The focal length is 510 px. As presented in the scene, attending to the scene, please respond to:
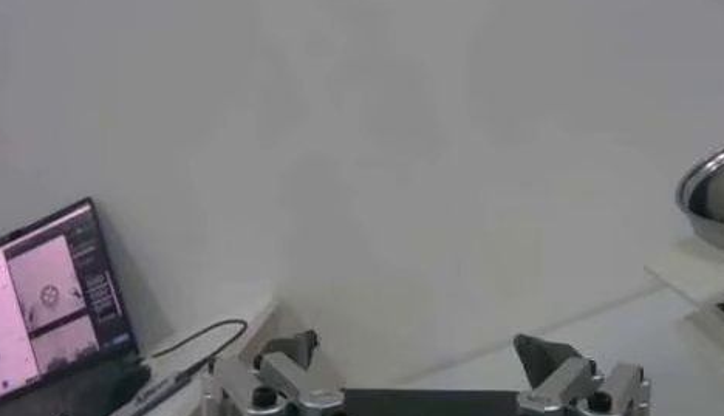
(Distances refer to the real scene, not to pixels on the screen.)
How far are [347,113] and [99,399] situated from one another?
476 mm

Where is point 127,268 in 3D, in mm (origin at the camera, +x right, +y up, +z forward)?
(-390, -101, 875)

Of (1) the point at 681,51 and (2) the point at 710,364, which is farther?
(1) the point at 681,51

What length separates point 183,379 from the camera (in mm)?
567

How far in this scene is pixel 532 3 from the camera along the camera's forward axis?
0.669 m

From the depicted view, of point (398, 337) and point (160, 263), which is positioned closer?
point (398, 337)

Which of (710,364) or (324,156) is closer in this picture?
(710,364)

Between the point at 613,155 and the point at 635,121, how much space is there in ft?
0.170

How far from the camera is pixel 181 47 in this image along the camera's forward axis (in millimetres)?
795

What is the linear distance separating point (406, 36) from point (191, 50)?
32.7cm

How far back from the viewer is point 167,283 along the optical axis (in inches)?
33.95

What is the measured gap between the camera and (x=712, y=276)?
30.8 cm

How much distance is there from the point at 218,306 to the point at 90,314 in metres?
0.199

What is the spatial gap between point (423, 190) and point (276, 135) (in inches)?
9.30

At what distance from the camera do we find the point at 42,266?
0.870 metres

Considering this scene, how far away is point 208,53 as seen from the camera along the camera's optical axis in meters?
0.787

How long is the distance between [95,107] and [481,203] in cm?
62.6

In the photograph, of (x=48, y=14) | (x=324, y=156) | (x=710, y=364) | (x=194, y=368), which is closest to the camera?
(x=710, y=364)

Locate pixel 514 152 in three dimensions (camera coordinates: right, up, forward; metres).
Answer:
(0.214, 0.078, 0.704)

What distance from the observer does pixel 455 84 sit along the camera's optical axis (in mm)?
708

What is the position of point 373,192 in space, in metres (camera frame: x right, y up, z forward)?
(0.018, 0.022, 0.759)

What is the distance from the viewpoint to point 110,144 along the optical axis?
0.847 metres

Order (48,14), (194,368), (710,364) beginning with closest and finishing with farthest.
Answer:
(710,364)
(194,368)
(48,14)
